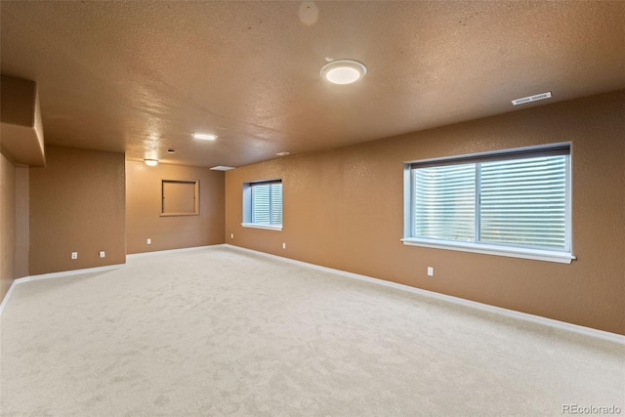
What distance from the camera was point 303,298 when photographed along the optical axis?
356 cm

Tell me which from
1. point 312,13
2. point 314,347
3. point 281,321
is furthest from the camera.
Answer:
point 281,321

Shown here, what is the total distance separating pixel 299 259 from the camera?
18.2 feet

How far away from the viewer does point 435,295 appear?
3.57 meters

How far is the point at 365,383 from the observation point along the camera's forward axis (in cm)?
189

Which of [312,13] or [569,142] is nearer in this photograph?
[312,13]

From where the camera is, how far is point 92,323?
2785 millimetres

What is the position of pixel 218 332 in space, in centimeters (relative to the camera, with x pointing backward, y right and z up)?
(-261, -90, -118)

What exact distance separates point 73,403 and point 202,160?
17.0ft

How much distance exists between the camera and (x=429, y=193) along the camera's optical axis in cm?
390

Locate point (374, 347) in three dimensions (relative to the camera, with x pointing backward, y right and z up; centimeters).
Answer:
(-236, 54, -120)

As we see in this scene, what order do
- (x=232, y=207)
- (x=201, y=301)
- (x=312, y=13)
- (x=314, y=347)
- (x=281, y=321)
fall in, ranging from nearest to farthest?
(x=312, y=13) < (x=314, y=347) < (x=281, y=321) < (x=201, y=301) < (x=232, y=207)

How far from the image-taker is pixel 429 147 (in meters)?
3.61

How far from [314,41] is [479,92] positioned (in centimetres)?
165

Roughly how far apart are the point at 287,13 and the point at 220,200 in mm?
6849

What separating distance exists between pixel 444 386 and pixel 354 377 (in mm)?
603

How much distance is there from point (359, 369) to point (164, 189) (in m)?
6.49

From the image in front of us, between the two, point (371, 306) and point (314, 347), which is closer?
point (314, 347)

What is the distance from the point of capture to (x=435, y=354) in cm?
225

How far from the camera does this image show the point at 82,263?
4.86m

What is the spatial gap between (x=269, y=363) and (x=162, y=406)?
2.39ft

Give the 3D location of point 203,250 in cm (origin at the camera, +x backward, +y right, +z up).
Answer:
(-716, -286, -110)

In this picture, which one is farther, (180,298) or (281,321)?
(180,298)
